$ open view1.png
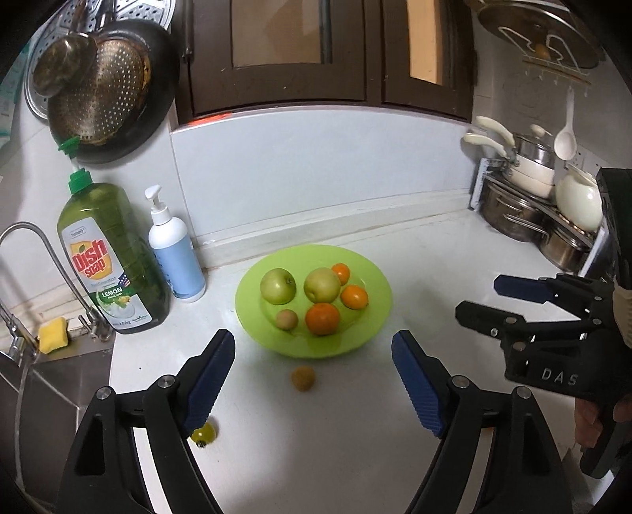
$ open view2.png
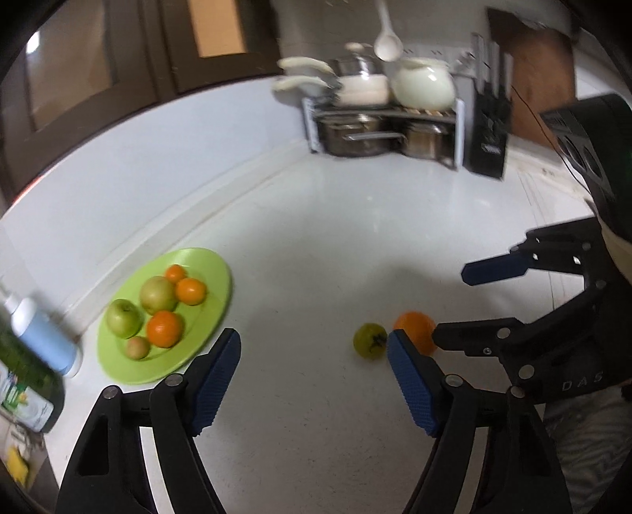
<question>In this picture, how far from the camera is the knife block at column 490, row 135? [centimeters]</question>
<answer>~36.4 cm</answer>
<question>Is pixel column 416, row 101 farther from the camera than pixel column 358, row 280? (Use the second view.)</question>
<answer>yes</answer>
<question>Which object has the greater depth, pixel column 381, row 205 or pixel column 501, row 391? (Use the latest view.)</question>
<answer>pixel column 381, row 205</answer>
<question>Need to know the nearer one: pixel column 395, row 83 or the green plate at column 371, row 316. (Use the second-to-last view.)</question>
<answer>the green plate at column 371, row 316</answer>
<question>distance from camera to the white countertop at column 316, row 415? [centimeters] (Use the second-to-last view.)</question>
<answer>~22.2 cm</answer>
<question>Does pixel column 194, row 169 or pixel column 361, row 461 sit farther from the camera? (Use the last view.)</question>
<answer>pixel column 194, row 169</answer>
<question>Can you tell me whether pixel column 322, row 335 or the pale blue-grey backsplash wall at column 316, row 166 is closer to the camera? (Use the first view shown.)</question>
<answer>pixel column 322, row 335</answer>
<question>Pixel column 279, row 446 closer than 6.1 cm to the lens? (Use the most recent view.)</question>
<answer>no</answer>
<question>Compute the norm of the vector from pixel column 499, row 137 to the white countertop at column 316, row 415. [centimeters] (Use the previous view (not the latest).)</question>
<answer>~74.2 cm</answer>
